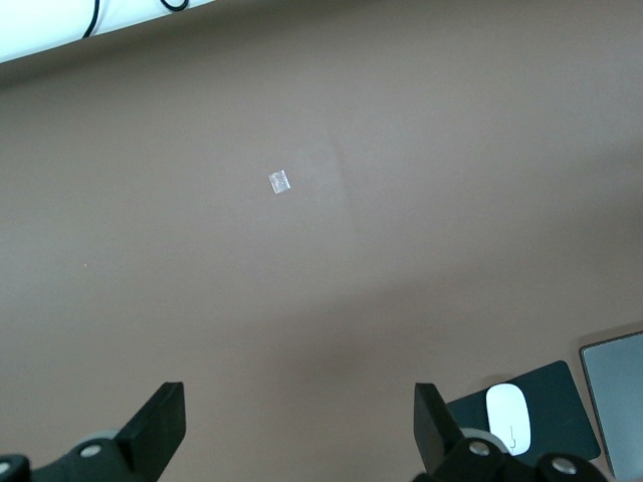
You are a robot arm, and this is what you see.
(1) Say the depth of the surface at (560, 63). In centimetres, please. No need to be exact.
Solution: 56 centimetres
(2) How far away does the surface at (530, 71) sit from the point where this was shot? In centimetres, please. No need to be exact.
Solution: 56 centimetres
(3) If I'm looking through this camera, how far away is the surface at (607, 394)? In centimetres, please. No need to be exact.
Solution: 58 centimetres
(4) From the camera, how far is the surface at (213, 232)? In centimetres, please. No need to be exact.
Solution: 59 centimetres
(5) How far off is the surface at (24, 345) from whoever took this picture? In centimetres, please. No need to be exact.
Solution: 61 centimetres
(6) Is the surface at (431, 257) less than 30 centimetres from the camera? True or false?
Solution: False
